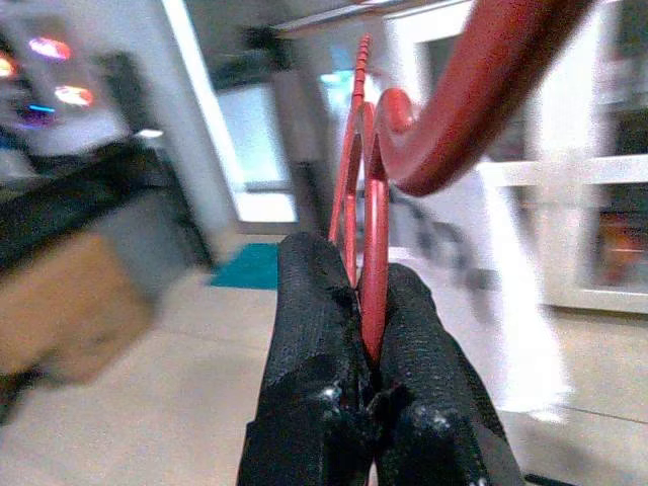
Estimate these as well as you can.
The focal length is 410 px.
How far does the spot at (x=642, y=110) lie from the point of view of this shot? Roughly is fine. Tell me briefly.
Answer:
The depth is 860 millimeters.
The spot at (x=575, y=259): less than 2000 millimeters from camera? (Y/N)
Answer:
Y
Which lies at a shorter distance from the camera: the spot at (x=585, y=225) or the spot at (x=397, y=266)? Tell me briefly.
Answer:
The spot at (x=397, y=266) is in front.
